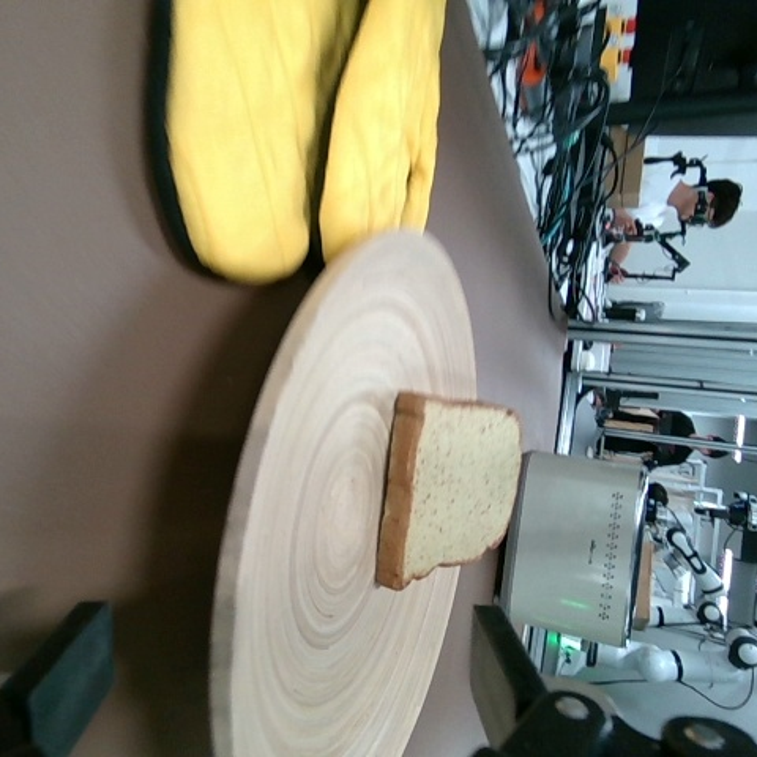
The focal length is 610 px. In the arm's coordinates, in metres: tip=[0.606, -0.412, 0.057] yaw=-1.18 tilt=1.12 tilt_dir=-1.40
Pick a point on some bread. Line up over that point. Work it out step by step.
Bread: at (447, 491)
Going straight down, the gripper lands at: (247, 601)
Error right in the image ≈ 0.193 m
Error up in the image ≈ -0.052 m (measured in the arm's xy plane; from this camera angle, the point appears above the landing spot)
Image right, in the arm's axes = (cos(yaw), sin(yaw)) = (cos(-1.18), sin(-1.18)) = (0.381, -0.925)
Image up, in the arm's axes = (-sin(yaw), cos(yaw)) = (0.925, 0.381)
Move = error right · image right + error up · image up = 0.193 · (0.381, -0.925) + (-0.052) · (0.925, 0.381) = (0.025, -0.198) m
Target = tip + move = (0.606, -0.412) + (0.025, -0.198) = (0.631, -0.610) m
Distance to move = √(0.025² + (-0.198)²) = 0.200 m
Lined up already (within 0.02 m)? 0.200 ≥ 0.02, so no
